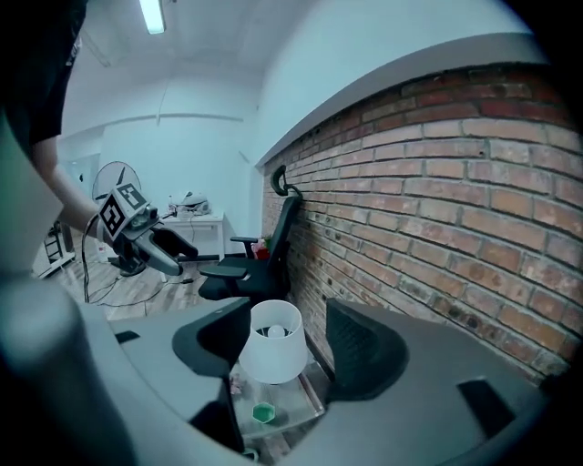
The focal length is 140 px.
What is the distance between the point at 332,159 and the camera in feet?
2.079

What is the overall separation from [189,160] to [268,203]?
4.059 feet

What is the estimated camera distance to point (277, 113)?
0.935m

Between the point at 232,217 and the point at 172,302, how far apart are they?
129.3 centimetres

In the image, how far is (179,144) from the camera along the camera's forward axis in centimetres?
137.9

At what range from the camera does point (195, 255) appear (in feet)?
0.882

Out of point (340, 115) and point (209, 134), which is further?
point (209, 134)

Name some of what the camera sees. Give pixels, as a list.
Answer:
- cup [263,413]
- lamp [273,354]

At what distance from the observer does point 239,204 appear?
189.3cm

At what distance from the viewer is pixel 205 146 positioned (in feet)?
5.025

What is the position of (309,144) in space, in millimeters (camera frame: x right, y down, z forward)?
(125, -571, 818)

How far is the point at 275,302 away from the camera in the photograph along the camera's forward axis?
0.404 meters

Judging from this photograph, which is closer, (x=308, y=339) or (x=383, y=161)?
(x=383, y=161)

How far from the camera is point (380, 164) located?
414 mm

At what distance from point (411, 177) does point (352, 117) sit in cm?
39.1

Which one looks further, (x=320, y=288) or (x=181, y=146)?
(x=181, y=146)

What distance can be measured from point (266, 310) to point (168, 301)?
137.7 centimetres

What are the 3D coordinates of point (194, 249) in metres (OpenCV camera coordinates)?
(-0.207, 0.040, 0.265)
